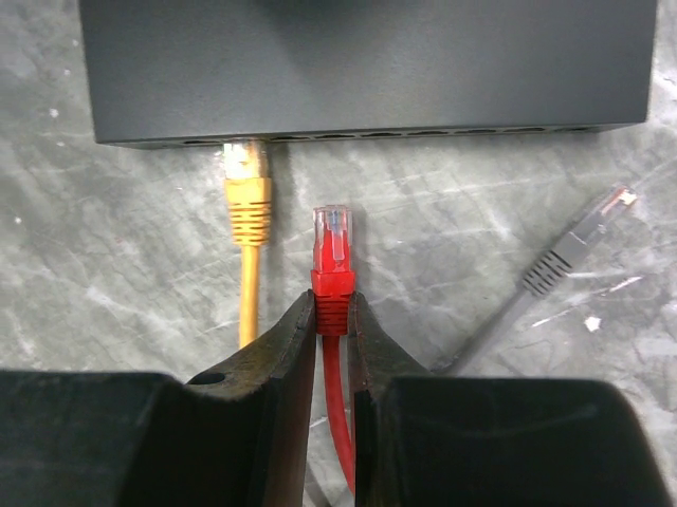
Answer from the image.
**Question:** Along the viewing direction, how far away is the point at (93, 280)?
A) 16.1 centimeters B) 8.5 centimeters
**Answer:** A

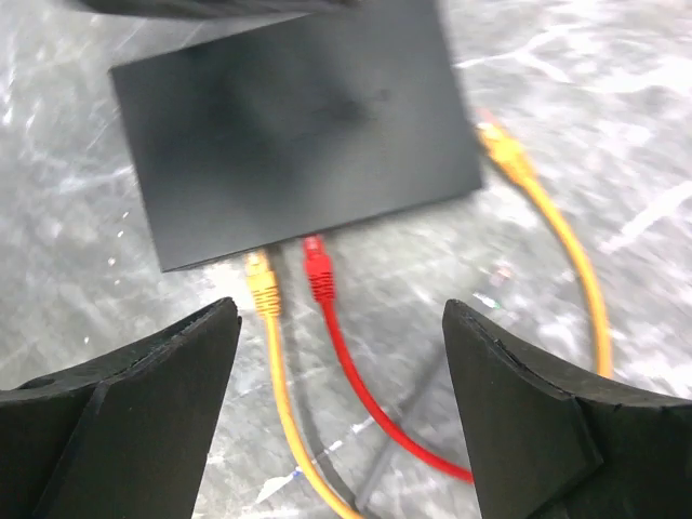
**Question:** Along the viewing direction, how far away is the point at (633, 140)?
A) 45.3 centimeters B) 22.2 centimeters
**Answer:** B

